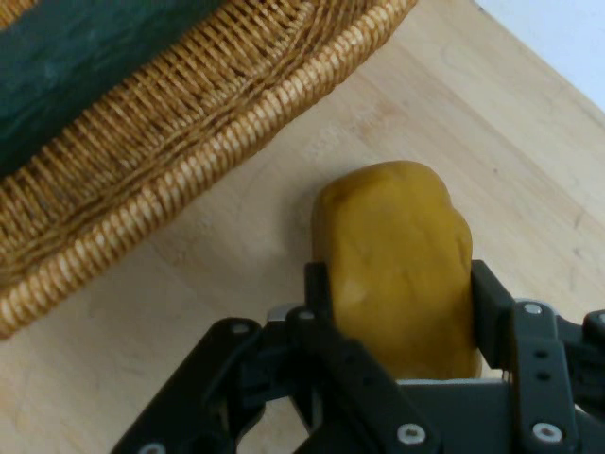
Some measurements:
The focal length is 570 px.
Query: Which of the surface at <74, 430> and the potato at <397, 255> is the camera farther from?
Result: The surface at <74, 430>.
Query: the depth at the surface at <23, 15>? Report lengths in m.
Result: Approximately 0.181m.
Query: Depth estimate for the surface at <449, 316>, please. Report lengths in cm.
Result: Approximately 17.1cm.
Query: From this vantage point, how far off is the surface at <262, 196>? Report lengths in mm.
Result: Approximately 243mm.
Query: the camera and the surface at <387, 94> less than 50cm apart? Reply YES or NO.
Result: YES.
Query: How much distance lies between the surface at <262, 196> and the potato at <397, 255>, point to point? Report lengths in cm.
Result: Approximately 8.3cm.
